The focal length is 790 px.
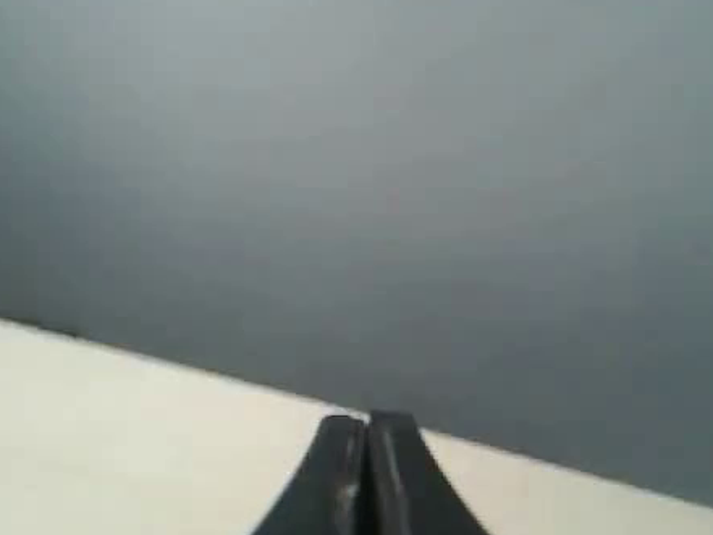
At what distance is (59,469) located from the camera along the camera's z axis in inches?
22.29

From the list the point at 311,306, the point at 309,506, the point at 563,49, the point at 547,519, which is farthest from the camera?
the point at 311,306

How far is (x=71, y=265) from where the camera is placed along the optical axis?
1037 millimetres

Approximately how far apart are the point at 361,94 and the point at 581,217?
255mm

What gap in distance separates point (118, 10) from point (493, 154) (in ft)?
1.439

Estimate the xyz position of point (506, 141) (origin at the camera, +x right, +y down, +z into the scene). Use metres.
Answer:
(0.150, -0.126, 0.788)

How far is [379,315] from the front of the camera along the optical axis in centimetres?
90.2

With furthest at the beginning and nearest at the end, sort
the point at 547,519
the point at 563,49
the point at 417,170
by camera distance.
the point at 417,170 → the point at 563,49 → the point at 547,519

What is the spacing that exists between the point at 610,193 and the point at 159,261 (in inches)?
21.03

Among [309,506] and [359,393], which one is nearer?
[309,506]

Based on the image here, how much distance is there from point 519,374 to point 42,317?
64.3 cm

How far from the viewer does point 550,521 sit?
576 millimetres

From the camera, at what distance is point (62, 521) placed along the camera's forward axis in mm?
518

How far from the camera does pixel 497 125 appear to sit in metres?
0.785

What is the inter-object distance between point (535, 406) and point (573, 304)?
0.432ft

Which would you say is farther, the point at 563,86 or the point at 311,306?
the point at 311,306

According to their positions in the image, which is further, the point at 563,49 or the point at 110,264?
the point at 110,264

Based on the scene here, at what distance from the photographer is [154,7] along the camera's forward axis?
861 mm

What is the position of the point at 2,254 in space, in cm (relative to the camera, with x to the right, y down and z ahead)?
(-46.9, -1.7, 107.1)

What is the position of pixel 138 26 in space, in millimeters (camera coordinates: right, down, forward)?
(-238, -263, 876)

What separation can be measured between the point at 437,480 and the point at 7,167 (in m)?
1.027

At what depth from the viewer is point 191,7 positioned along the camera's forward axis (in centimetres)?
84.6

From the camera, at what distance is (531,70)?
75.7 centimetres
